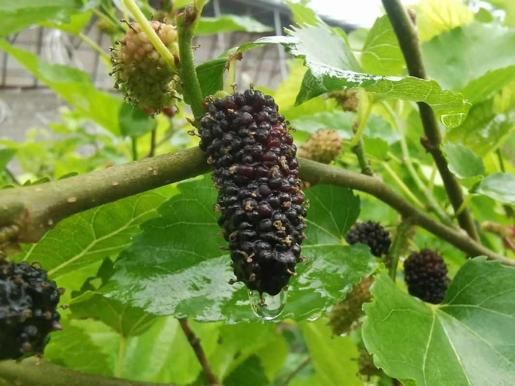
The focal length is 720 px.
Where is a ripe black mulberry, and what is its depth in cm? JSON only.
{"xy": [256, 187], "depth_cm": 10.9}
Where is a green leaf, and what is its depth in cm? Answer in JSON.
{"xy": [208, 269], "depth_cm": 13.6}
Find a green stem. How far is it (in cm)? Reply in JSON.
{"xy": [397, 247], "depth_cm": 15.2}
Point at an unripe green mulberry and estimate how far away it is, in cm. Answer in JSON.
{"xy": [146, 67], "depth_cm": 13.4}
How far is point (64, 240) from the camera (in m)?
0.138
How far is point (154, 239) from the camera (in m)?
0.135
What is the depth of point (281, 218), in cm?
10.8
